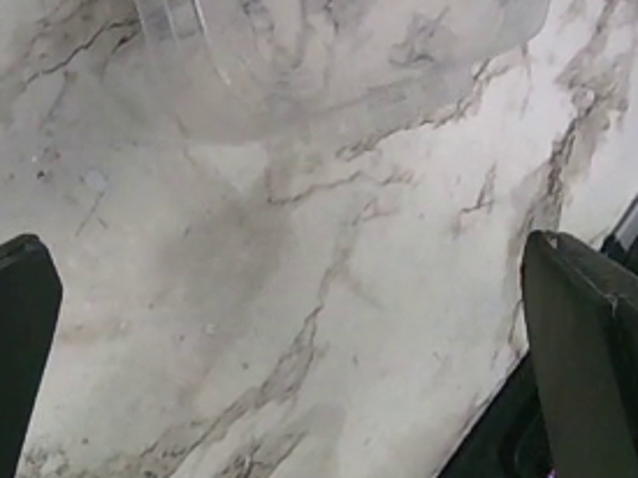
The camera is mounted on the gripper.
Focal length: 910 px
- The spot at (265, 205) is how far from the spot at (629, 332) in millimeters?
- Around 203 mm.
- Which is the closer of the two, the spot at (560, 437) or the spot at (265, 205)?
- The spot at (560, 437).
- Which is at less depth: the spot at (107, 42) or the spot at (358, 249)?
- The spot at (107, 42).
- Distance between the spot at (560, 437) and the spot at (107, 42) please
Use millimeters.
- Around 185 mm.
